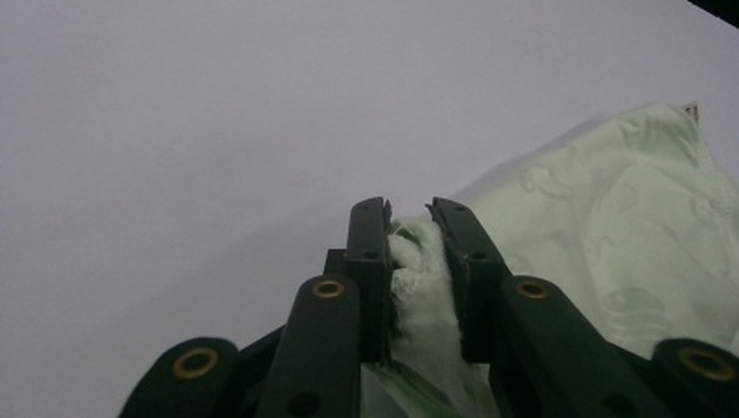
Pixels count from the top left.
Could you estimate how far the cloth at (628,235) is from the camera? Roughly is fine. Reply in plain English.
Approximately 159mm.
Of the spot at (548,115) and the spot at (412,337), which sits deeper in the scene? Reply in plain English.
It would be the spot at (548,115).
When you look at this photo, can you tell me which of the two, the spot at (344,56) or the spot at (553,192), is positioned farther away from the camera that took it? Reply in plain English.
The spot at (344,56) is further away.
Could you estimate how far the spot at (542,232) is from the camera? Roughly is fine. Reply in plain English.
The spot at (542,232) sits about 148mm away.
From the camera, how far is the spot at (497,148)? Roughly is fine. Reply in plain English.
It's 186mm away.
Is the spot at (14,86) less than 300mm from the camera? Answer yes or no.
Yes
